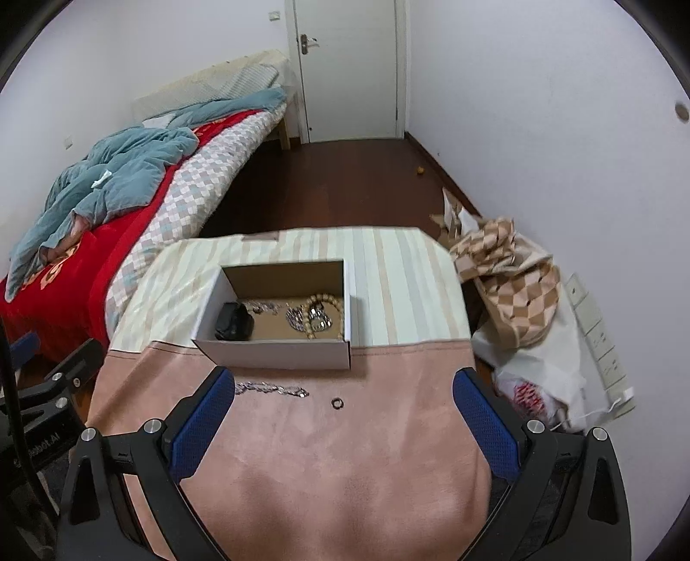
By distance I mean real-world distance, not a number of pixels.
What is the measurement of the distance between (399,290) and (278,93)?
1.875m

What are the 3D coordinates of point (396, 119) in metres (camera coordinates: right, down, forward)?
(0.478, -1.557, 1.983)

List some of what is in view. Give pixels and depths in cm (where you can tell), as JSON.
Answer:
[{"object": "closed door", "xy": [349, 69], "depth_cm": 160.3}, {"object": "silver chain", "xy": [272, 389]}, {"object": "open cardboard box", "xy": [276, 354], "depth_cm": 28.6}, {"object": "wooden bead bracelet", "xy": [332, 302]}, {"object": "black case", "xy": [233, 327], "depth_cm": 31.1}, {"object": "small dark ring", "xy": [337, 404]}]

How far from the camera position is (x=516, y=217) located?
2.817 ft

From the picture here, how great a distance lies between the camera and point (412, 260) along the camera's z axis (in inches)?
16.62

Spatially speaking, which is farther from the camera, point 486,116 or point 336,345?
point 486,116

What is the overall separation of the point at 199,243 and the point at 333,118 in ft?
6.762

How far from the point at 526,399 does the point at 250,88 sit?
8.036ft

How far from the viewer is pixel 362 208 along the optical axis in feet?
4.432

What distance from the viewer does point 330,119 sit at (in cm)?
197.1

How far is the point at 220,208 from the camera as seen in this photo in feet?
4.726

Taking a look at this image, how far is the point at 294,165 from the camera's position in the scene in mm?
1784

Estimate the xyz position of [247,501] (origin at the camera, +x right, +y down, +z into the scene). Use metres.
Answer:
(-0.105, 0.227, 0.210)

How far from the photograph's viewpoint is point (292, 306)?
38.1 centimetres

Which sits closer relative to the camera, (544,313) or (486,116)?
(544,313)

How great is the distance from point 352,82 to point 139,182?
194.4 cm

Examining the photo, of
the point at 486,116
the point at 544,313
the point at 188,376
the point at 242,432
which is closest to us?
the point at 242,432

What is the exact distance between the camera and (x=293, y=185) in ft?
5.159
